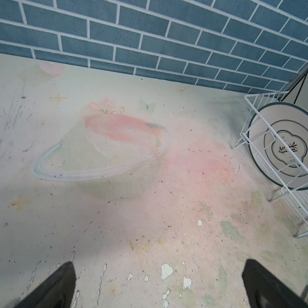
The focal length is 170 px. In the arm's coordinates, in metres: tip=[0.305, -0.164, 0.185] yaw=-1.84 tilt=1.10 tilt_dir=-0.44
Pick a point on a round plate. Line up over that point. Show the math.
Round plate: at (305, 134)
Spot straight below the gripper: (114, 285)
Gap right in the picture ≈ 0.300 m
Gap up in the picture ≈ 0.216 m
Picture right, in the arm's axes = (cos(yaw), sin(yaw)) = (cos(-1.84), sin(-1.84)) = (-0.266, -0.964)
Picture up, in the arm's axes = (-sin(yaw), cos(yaw)) = (0.964, -0.266)
Move = gap right · picture right + gap up · picture up = 0.300 · (-0.266, -0.964) + 0.216 · (0.964, -0.266) = (0.128, -0.347) m
Goal = tip + move = (0.305, -0.164) + (0.128, -0.347) = (0.433, -0.511) m
Distance to move = √(0.128² + (-0.347)²) = 0.370 m
Lined up before the move (within 0.02 m)? 0.370 ≥ 0.02, so no
